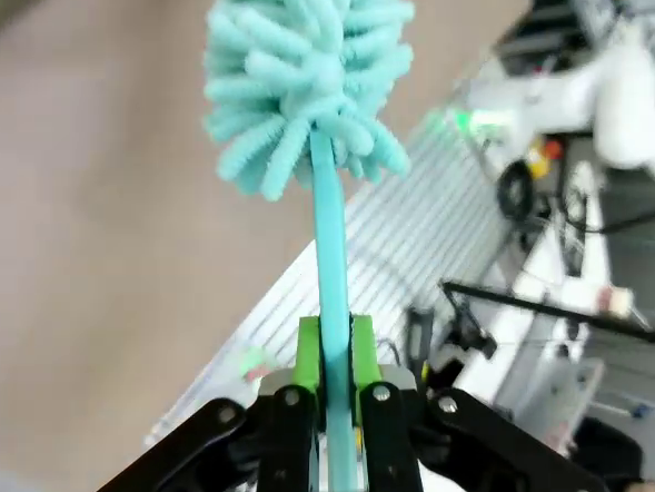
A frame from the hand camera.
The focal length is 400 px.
need distance pixel (417, 223) to pixel (400, 469)
In mm, please.
725mm.
Tell which is farther away: pixel (579, 173) or pixel (417, 223).
Pixel (579, 173).
Is pixel (605, 344) out past 4100mm from the camera?
No.
From where the camera stands, is pixel (400, 469) or pixel (641, 236) closer?
Pixel (400, 469).
Any idea how far pixel (514, 95) is from pixel (579, 173)? In mm, please.
440mm.
Is pixel (334, 242) in excess of 180mm from the lens?
No.
